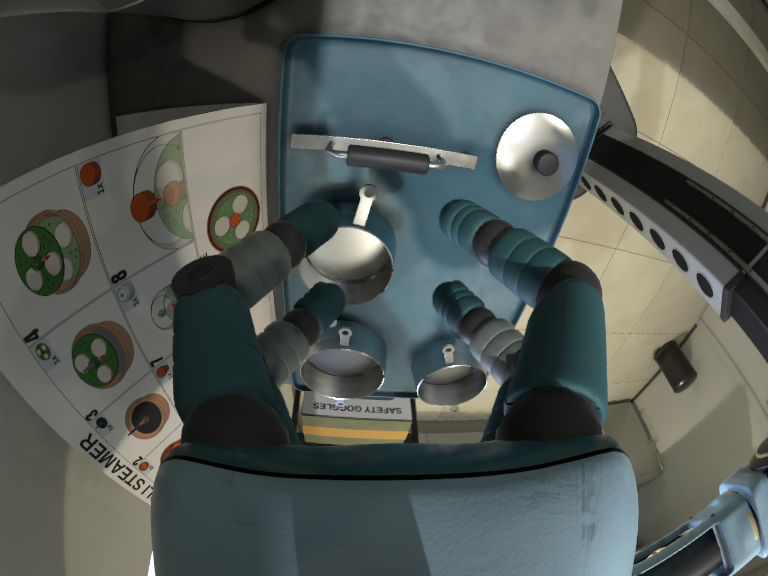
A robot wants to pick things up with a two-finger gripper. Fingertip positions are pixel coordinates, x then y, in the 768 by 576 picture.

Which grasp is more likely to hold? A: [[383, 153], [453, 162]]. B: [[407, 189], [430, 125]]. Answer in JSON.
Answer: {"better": "B", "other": "finger_hits_object"}

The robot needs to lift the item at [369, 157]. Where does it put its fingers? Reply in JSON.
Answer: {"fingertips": [[383, 173], [390, 131]]}

